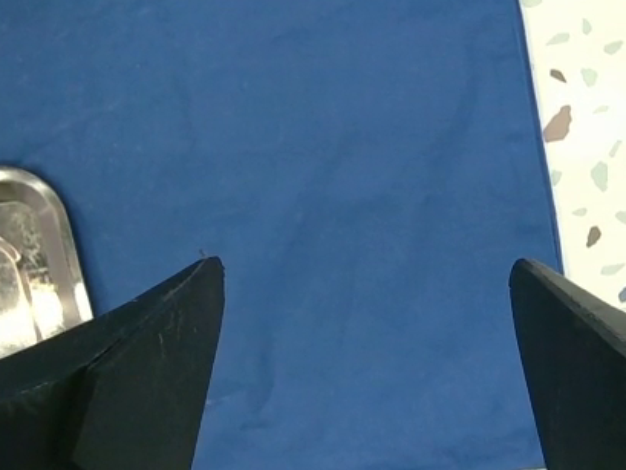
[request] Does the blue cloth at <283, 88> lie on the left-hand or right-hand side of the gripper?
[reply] Left!
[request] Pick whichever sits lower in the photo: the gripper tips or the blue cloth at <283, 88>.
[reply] The gripper tips are lower in the photo.
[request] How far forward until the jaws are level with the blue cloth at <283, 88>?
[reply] Estimated 164 millimeters.
